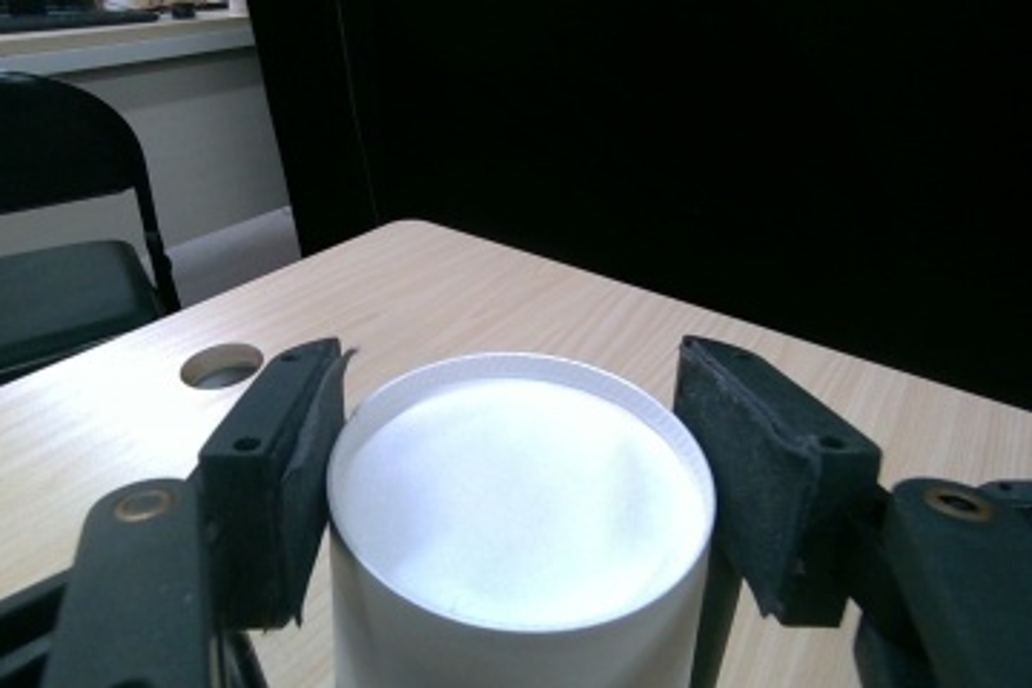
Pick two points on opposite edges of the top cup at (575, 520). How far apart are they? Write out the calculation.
Actual size ~ 4.9 cm
Edge pixels: (333, 520), (712, 520)
Size in the image = 712 - 333 = 379 px
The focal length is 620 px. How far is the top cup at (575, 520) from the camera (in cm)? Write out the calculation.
Distance from the camera = focal length * actual size / size in the image = 620 * 4.9 / 379 = 8.0 cm
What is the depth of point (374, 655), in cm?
7.8
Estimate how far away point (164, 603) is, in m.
0.053
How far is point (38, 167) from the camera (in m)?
0.761
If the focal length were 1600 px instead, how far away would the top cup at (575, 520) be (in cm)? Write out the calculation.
Distance from the camera = focal length * actual size / size in the image = 1600 * 4.9 / 379 = 20.7 cm
